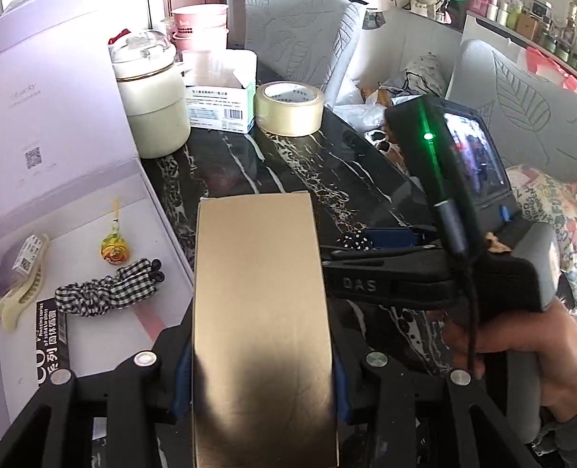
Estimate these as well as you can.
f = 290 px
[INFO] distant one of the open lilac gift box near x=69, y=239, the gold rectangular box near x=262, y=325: The open lilac gift box.
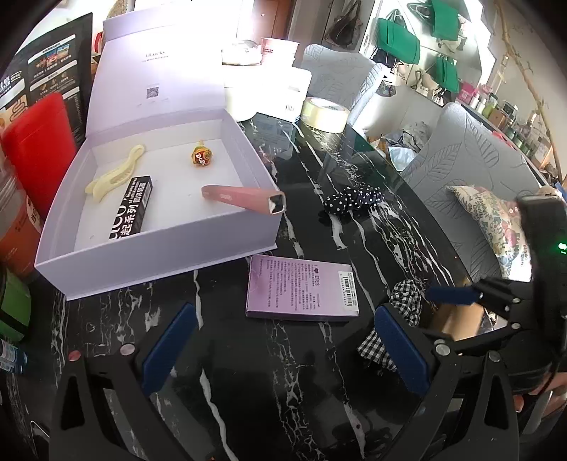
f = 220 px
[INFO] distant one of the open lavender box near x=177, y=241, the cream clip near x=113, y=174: The cream clip.
